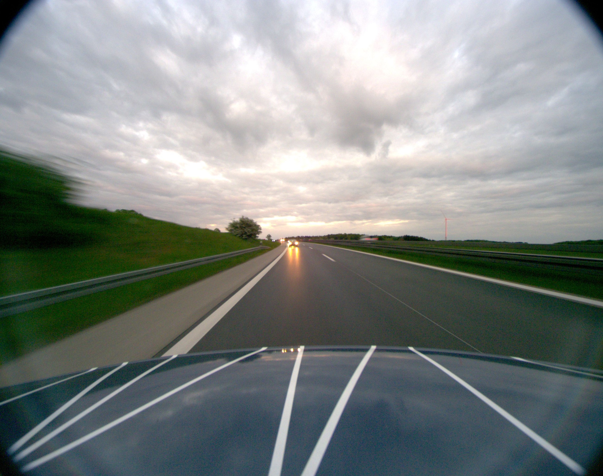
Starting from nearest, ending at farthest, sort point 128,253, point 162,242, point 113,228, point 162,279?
point 162,279 → point 128,253 → point 113,228 → point 162,242

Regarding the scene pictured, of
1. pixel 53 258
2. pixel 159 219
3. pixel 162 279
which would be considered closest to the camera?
pixel 162 279

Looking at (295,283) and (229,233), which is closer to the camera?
(295,283)

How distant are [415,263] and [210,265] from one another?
10908 mm

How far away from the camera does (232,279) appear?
28.7 ft

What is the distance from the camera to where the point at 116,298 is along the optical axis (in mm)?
5373

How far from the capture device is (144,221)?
58.3ft

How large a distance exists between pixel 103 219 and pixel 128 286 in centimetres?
1121

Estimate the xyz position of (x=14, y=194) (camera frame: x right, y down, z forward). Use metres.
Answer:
(-10.75, -1.72, 7.90)

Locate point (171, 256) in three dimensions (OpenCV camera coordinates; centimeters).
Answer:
(-779, 98, 1252)

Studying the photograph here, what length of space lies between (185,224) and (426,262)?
24096 mm

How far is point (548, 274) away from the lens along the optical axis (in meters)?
5.95

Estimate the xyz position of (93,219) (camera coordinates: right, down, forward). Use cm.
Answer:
(-1226, -122, 1240)

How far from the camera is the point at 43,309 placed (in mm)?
3561

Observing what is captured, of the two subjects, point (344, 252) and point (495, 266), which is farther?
point (344, 252)

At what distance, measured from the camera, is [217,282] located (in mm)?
8228

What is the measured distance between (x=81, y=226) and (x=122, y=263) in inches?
144

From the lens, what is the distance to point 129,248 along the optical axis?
11693 millimetres

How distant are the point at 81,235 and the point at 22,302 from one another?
23.3 ft

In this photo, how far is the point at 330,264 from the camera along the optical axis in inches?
511

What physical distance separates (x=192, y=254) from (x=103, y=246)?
17.4 feet

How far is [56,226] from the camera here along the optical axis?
8.41m

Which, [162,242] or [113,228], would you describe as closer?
[113,228]
